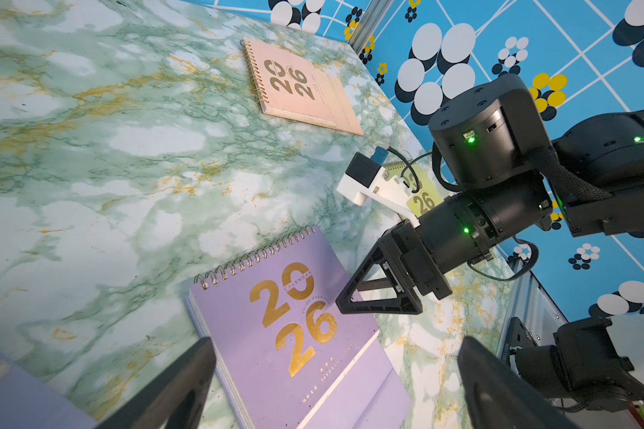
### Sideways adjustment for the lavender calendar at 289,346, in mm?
left: 39 millimetres

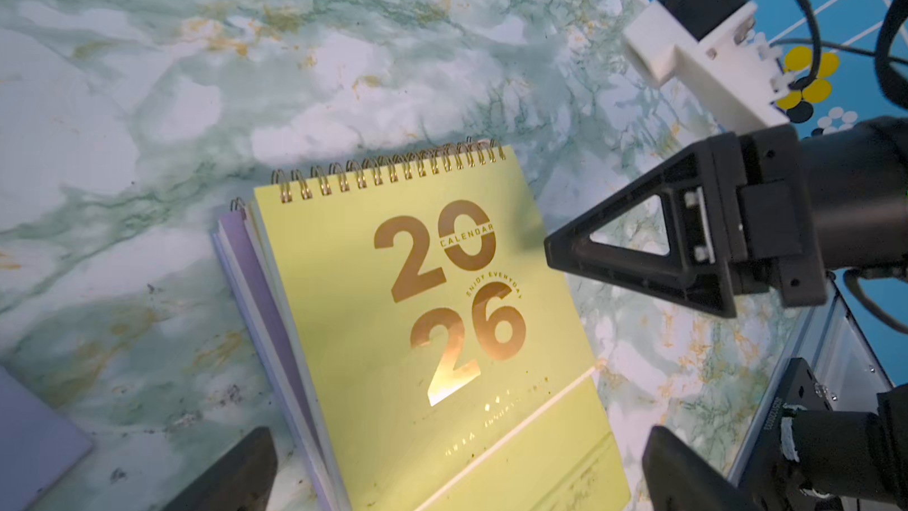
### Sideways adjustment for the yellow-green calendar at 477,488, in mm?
right: 11 millimetres

